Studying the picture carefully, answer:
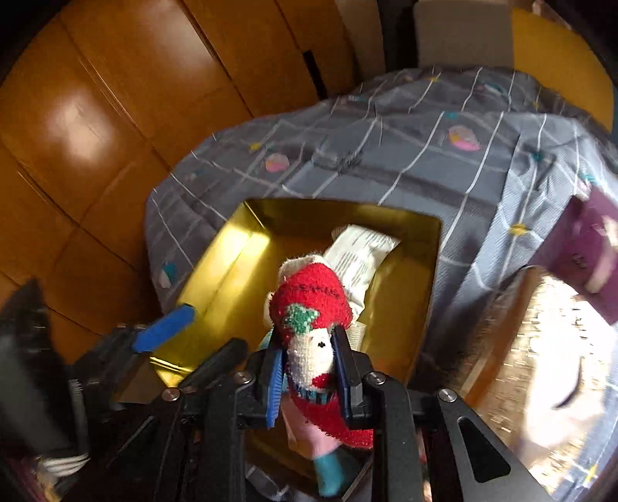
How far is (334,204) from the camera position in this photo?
0.897 ft

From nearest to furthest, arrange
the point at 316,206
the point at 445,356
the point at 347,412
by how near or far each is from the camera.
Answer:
the point at 347,412
the point at 445,356
the point at 316,206

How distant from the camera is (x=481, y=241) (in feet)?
0.71

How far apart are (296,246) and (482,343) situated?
0.838 ft

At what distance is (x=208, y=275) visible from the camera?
0.32 metres

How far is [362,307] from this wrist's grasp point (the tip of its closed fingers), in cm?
10.2

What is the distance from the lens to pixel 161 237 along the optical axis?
1.630 ft

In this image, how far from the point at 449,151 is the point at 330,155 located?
219 millimetres

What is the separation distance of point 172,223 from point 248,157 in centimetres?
24.6

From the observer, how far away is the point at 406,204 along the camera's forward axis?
0.966 feet

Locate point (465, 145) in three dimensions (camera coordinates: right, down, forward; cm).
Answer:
(28.0, -22.1, 30.8)

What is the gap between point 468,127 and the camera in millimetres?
296

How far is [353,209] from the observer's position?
0.871ft

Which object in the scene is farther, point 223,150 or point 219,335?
point 223,150

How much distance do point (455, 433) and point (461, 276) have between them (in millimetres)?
210

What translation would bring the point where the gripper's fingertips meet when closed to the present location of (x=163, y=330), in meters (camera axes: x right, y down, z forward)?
(-0.116, 0.012, 0.031)

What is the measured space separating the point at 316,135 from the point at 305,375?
1.577 feet

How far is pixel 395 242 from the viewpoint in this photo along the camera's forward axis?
9.78 inches

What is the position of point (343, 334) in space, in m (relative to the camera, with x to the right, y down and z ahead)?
(0.016, 0.030, 0.105)

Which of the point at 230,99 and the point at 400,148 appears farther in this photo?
the point at 230,99

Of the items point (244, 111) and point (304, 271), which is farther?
point (244, 111)

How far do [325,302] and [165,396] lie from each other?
0.08m

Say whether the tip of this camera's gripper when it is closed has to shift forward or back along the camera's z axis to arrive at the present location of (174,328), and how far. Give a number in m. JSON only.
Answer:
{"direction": "forward", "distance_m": 0.038}

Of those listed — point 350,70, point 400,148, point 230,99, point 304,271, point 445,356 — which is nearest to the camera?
point 304,271

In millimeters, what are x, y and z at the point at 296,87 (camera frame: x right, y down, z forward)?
(-49, -840, 855)

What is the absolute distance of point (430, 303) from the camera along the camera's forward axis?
17.0cm

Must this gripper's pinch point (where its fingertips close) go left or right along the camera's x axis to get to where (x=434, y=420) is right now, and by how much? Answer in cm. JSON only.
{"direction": "right", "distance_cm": 4.2}
